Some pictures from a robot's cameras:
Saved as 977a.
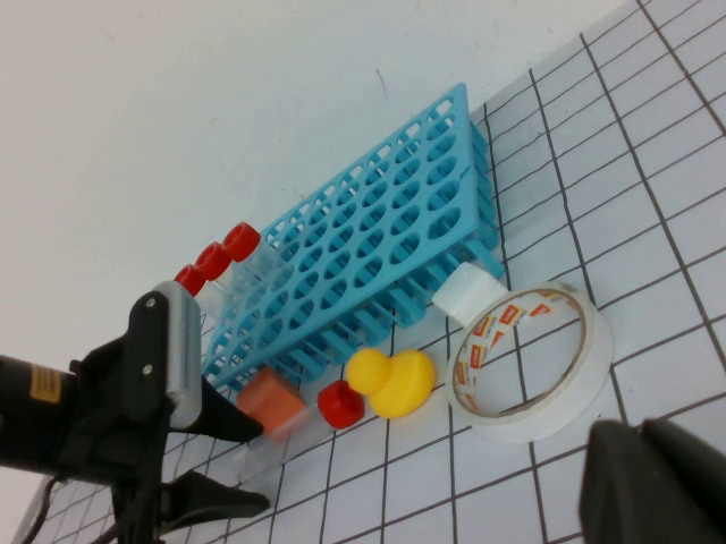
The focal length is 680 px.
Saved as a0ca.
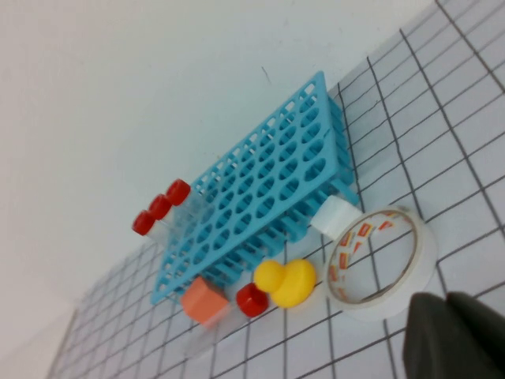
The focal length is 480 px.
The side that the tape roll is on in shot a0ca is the right.
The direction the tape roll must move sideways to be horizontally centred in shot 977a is left.
